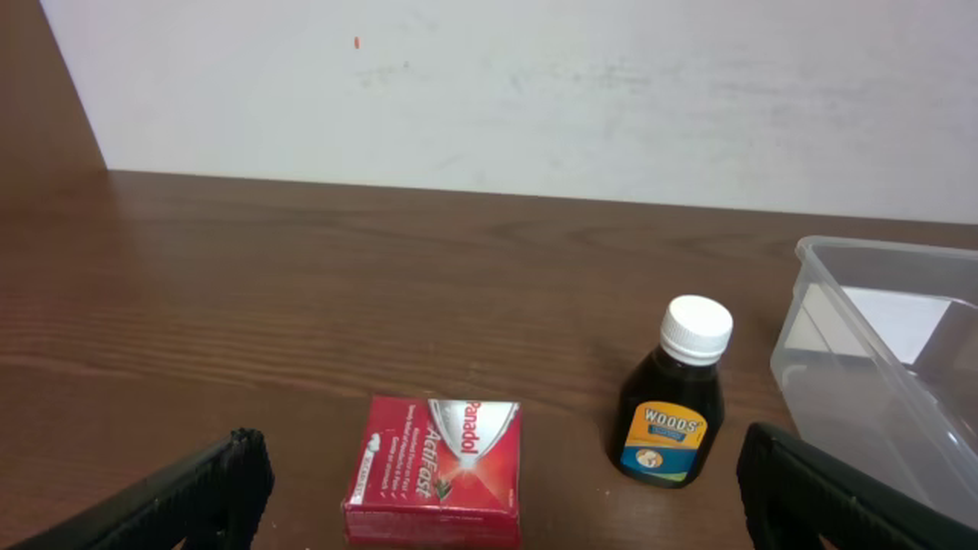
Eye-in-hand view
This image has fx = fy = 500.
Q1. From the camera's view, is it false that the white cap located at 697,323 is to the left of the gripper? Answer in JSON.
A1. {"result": "yes"}

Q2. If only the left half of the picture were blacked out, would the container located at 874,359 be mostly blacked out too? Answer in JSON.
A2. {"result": "no"}

